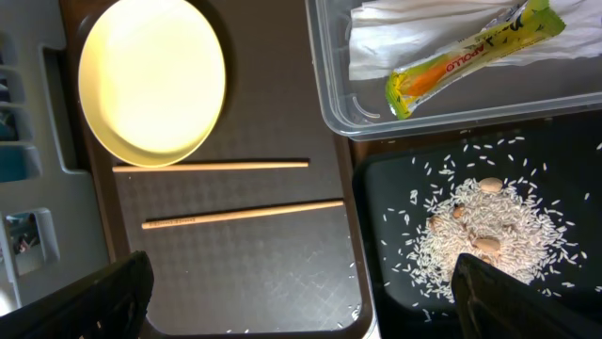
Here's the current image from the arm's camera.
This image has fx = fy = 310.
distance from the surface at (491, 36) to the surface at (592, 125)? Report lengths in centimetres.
Somewhere around 11.4 centimetres.
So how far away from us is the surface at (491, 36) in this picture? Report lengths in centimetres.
It's about 23.7 centimetres away.
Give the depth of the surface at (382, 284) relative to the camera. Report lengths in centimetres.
I'd say 30.0 centimetres.
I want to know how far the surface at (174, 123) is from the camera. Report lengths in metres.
Estimated at 0.341 metres.
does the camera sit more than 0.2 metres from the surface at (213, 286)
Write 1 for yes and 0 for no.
1
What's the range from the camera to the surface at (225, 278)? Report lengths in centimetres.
Looks like 34.2 centimetres.
